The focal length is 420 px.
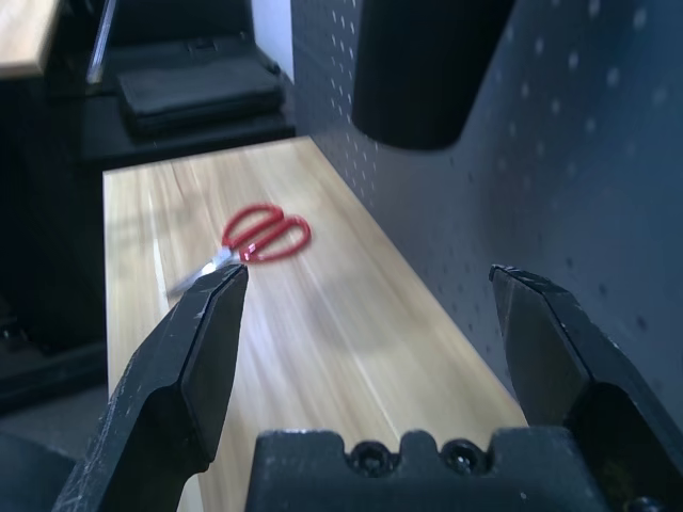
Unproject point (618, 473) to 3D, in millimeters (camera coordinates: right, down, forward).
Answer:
(50, 39, 74)

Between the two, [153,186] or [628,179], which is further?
[153,186]

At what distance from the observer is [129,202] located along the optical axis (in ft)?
1.642

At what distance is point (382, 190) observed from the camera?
44.7 cm

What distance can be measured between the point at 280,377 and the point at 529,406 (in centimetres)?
25.8

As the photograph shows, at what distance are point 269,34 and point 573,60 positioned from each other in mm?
1024

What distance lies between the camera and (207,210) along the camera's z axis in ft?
1.626

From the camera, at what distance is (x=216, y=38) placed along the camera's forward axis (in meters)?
1.238

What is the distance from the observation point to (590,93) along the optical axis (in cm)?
21.0

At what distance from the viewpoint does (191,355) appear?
0.083m

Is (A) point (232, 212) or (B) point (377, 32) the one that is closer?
(B) point (377, 32)

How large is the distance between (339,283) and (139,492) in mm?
349

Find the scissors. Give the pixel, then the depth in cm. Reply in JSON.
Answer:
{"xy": [264, 235], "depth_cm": 46.8}

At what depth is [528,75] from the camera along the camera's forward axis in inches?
9.51

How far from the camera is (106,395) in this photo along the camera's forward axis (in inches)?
37.46

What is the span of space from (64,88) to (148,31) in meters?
0.342

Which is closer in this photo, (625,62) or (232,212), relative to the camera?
(625,62)

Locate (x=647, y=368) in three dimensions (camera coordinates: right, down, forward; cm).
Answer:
(15.8, 5.8, 21.2)
